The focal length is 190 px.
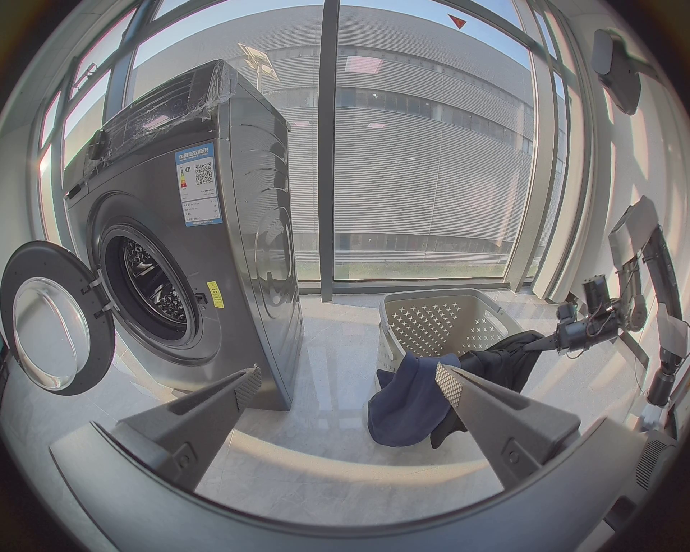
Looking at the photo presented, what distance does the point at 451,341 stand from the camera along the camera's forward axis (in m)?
0.64

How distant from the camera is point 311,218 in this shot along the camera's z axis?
98.9cm

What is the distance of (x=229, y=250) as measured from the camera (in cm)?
24.8

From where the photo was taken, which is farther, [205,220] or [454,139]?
[454,139]

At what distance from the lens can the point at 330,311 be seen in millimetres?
1003

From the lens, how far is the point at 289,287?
57.9cm

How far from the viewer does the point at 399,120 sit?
77.7cm

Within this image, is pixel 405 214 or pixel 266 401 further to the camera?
pixel 405 214

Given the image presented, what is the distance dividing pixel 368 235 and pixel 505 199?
3.380 feet

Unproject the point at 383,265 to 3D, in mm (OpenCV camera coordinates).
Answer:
(251, -68, 1177)

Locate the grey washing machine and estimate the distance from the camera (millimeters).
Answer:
(216, 216), 221 millimeters

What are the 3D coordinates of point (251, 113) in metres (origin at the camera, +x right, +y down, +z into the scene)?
(-0.160, -0.279, 0.235)

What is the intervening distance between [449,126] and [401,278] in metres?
0.98

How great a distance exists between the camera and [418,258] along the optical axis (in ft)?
3.84

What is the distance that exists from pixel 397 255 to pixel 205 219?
1.07 m

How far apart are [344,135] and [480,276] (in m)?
1.37

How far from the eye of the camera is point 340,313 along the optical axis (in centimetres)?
99.3

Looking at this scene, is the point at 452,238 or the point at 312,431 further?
the point at 452,238
